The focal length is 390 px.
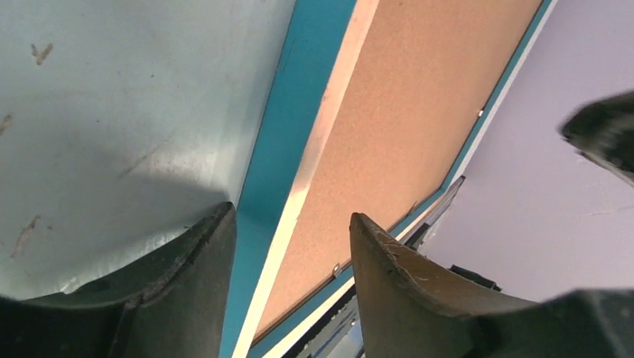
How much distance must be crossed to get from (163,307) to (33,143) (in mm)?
43

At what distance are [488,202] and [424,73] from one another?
2.220ft

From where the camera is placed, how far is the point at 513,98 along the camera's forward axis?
0.745 m

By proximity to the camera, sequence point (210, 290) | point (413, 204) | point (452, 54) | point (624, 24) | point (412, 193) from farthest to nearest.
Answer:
point (624, 24) → point (413, 204) → point (412, 193) → point (452, 54) → point (210, 290)

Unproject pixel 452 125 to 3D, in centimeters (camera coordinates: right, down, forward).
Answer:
(13.6, -5.4, 40.1)

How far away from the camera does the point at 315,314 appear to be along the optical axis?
0.286m

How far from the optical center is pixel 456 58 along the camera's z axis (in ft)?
0.937

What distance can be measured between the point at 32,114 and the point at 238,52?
56 millimetres

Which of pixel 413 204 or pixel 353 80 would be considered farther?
pixel 413 204

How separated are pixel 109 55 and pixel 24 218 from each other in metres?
0.041

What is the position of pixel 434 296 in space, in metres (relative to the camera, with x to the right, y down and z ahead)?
(0.021, 0.021, 0.070)

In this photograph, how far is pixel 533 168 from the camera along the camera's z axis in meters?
0.769

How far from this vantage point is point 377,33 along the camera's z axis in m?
0.159

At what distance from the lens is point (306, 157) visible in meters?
0.139

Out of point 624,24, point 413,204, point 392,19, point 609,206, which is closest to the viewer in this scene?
point 392,19

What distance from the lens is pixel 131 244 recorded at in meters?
0.115

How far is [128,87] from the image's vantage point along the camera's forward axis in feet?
0.286

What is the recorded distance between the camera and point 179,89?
100 millimetres

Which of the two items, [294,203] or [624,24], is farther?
[624,24]

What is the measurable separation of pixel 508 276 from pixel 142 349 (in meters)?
0.933

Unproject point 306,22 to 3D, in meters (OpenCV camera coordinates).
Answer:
(-0.003, -0.049, 0.121)

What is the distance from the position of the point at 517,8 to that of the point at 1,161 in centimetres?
43.5
